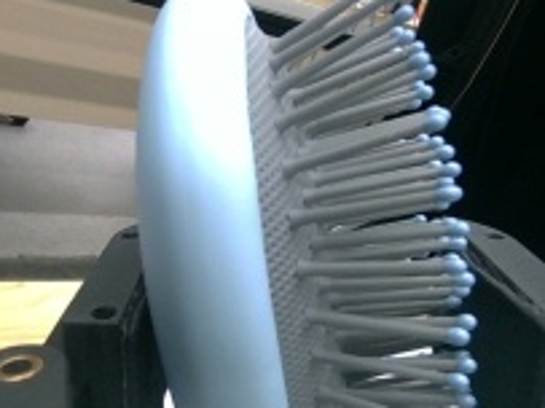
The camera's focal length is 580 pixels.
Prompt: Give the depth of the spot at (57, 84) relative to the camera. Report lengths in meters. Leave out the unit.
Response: 1.268

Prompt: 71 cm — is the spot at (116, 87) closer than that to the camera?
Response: no

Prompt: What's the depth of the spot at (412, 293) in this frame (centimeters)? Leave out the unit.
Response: 8.0

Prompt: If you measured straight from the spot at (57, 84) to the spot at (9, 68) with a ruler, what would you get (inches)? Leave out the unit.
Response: 4.1

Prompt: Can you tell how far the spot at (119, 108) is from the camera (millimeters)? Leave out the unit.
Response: 1364

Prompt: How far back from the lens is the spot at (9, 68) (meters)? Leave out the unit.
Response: 1.204

